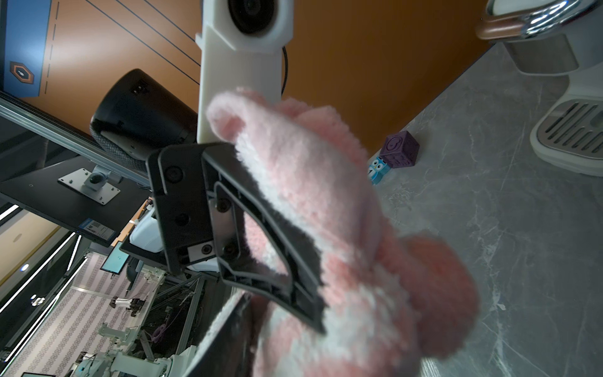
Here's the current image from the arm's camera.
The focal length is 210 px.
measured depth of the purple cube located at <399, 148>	18in
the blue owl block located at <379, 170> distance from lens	21in
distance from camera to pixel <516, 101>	14in
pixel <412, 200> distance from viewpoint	17in
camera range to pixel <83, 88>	20in
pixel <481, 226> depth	13in
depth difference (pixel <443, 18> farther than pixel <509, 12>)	11in
